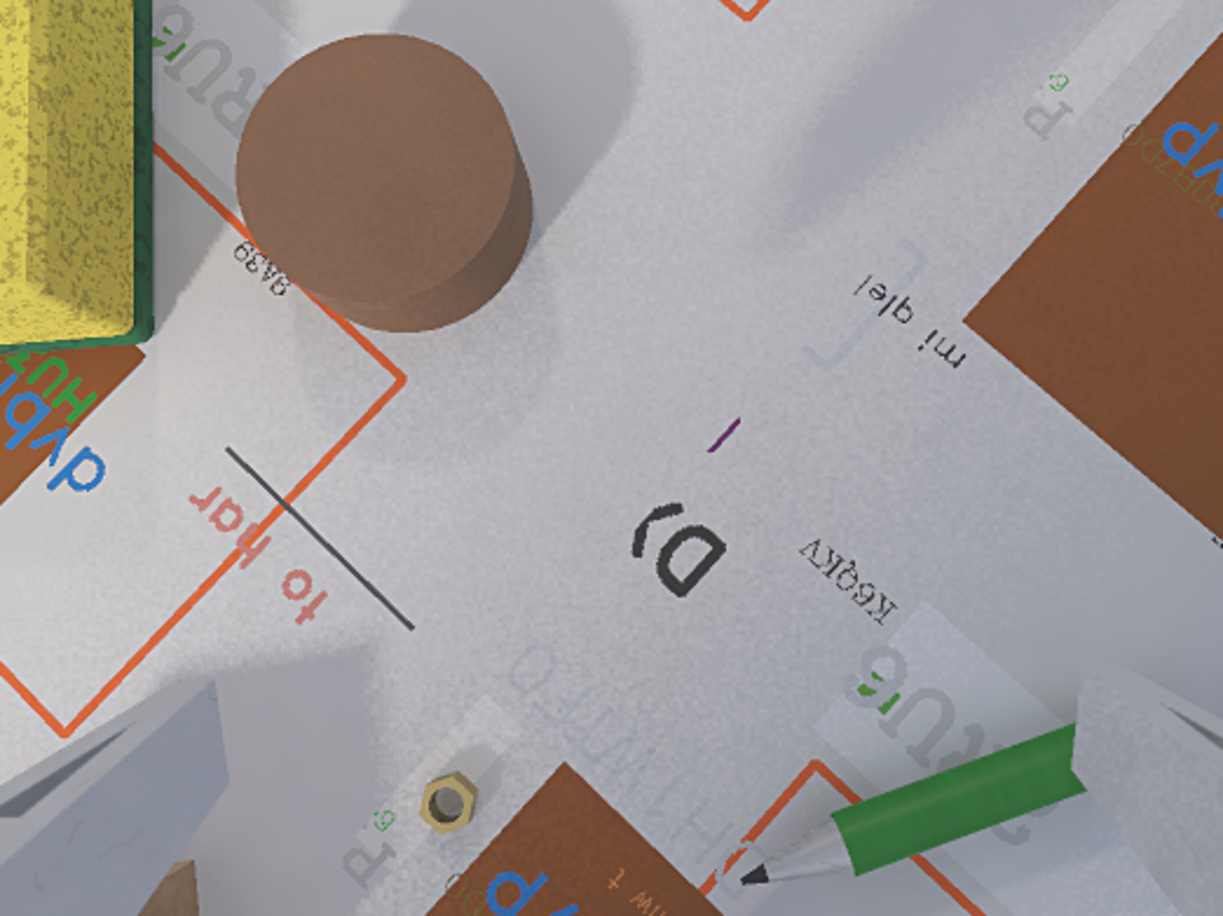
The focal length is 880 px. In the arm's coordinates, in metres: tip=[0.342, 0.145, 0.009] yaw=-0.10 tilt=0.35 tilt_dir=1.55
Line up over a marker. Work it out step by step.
Marker: at (933, 811)
Spot straight below the gripper: (658, 660)
Offset right in the picture: about 0.050 m
Offset up in the picture: about -0.026 m
Picture right, in the arm's axes = (cos(yaw), sin(yaw)) = (cos(-0.10), sin(-0.10)) = (0.995, -0.100)
Picture up, in the arm's axes = (-sin(yaw), cos(yaw)) = (0.100, 0.995)
Move = offset right * picture right + offset up * picture up = 0.050 * (0.995, -0.100) + (-0.026) * (0.100, 0.995) = (0.047, -0.031) m
Goal = tip + move = (0.342, 0.145) + (0.047, -0.031) = (0.389, 0.114) m
Length of the move = sqrt(0.047^2 + (-0.031)^2) = 0.056 m
Lined up already (within 0.02 m)? 0.056 >= 0.02, so no
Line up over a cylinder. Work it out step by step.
Cylinder: at (385, 183)
Spot straight below the gripper: (658, 660)
Offset right in the picture: about -0.049 m
Offset up in the picture: about 0.092 m
Picture right, in the arm's axes = (cos(yaw), sin(yaw)) = (cos(-0.10), sin(-0.10)) = (0.995, -0.100)
Picture up, in the arm's axes = (-sin(yaw), cos(yaw)) = (0.100, 0.995)
Move = offset right * picture right + offset up * picture up = -0.049 * (0.995, -0.100) + 0.092 * (0.100, 0.995) = (-0.040, 0.096) m
Goal = tip + move = (0.342, 0.145) + (-0.040, 0.096) = (0.302, 0.241) m
Length of the move = sqrt((-0.040)^2 + 0.096^2) = 0.104 m
Lined up already (within 0.02 m)? 0.104 >= 0.02, so no
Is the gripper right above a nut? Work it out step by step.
Nut: at (441, 818)
Spot straight below the gripper: (658, 660)
Offset right in the picture: about -0.042 m
Offset up in the picture: about -0.028 m
Picture right, in the arm's axes = (cos(yaw), sin(yaw)) = (cos(-0.10), sin(-0.10)) = (0.995, -0.100)
Picture up, in the arm's axes = (-sin(yaw), cos(yaw)) = (0.100, 0.995)
Move = offset right * picture right + offset up * picture up = -0.042 * (0.995, -0.100) + (-0.028) * (0.100, 0.995) = (-0.045, -0.024) m
Goal = tip + move = (0.342, 0.145) + (-0.045, -0.024) = (0.297, 0.121) m
Length of the move = sqrt((-0.045)^2 + (-0.024)^2) = 0.051 m
Lined up (within 0.02 m)? 0.051 >= 0.02, so no
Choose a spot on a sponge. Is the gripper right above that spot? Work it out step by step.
Sponge: at (19, 130)
Spot straight below the gripper: (658, 660)
Offset right in the picture: about -0.109 m
Offset up in the picture: about 0.098 m
Picture right, in the arm's axes = (cos(yaw), sin(yaw)) = (cos(-0.10), sin(-0.10)) = (0.995, -0.100)
Picture up, in the arm's axes = (-sin(yaw), cos(yaw)) = (0.100, 0.995)
Move = offset right * picture right + offset up * picture up = -0.109 * (0.995, -0.100) + 0.098 * (0.100, 0.995) = (-0.099, 0.108) m
Goal = tip + move = (0.342, 0.145) + (-0.099, 0.108) = (0.243, 0.253) m
Length of the move = sqrt((-0.099)^2 + 0.108^2) = 0.147 m
Lined up (within 0.02 m)? 0.147 >= 0.02, so no
